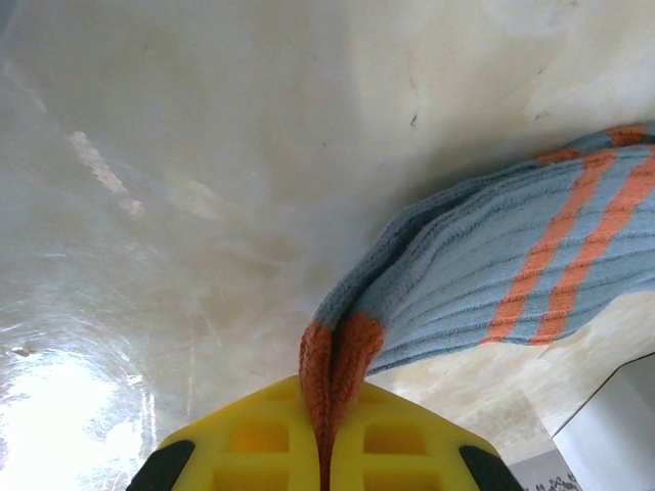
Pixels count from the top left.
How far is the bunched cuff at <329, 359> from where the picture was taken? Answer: Roughly 3.4 inches
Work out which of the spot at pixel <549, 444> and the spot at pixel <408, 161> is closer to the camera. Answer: The spot at pixel <408, 161>
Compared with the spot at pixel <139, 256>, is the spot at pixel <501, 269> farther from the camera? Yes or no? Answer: Yes
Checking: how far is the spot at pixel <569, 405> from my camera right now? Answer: Roughly 15.0 inches
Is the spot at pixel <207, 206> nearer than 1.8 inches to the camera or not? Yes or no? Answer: No
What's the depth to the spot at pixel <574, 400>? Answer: Roughly 14.5 inches
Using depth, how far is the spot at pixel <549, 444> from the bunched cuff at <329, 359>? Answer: Roughly 26.3 inches
